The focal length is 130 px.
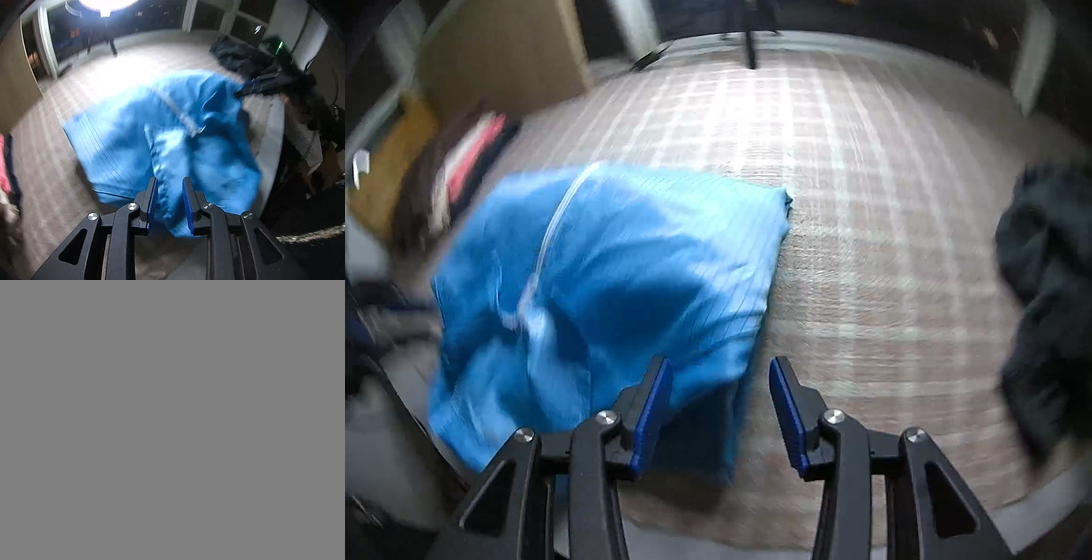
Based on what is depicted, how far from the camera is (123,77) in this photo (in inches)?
12.87

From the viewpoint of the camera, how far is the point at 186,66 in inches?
15.43

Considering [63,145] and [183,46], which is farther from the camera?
[183,46]

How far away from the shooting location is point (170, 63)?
39.2 cm

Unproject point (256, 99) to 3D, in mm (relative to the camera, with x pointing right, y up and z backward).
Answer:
(300, 157, -371)

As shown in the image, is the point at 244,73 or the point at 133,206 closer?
the point at 133,206

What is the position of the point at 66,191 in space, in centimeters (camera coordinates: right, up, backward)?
(-18.6, -8.3, -17.4)

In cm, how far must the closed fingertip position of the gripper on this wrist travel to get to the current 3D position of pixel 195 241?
12.8

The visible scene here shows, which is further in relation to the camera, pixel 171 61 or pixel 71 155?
pixel 171 61

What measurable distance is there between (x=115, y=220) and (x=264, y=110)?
1.560 feet

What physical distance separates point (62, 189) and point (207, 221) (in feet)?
0.805

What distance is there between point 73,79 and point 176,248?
52.4 cm

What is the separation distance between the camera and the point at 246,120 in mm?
307

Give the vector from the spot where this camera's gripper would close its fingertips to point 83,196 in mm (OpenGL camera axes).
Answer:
(-146, -52, -46)

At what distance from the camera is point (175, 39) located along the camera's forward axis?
549 mm

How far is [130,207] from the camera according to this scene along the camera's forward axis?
0.074 m

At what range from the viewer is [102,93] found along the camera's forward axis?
11.38 inches

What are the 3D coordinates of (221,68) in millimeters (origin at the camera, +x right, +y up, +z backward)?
(204, 302, -435)

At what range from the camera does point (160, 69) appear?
36.3cm

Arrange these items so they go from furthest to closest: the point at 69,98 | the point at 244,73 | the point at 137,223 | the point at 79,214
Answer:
the point at 244,73 → the point at 69,98 → the point at 79,214 → the point at 137,223

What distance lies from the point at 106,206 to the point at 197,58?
1.839ft

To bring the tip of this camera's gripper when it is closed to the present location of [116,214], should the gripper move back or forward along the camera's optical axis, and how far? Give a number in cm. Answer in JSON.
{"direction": "back", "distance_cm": 6.4}

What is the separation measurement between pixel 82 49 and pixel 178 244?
69.5cm

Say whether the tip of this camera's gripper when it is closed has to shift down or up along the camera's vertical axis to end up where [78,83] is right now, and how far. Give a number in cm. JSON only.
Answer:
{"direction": "up", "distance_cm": 22.2}

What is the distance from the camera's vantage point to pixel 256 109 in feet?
1.120

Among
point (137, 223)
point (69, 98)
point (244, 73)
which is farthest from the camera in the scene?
point (244, 73)

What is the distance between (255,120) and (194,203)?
34.0 cm
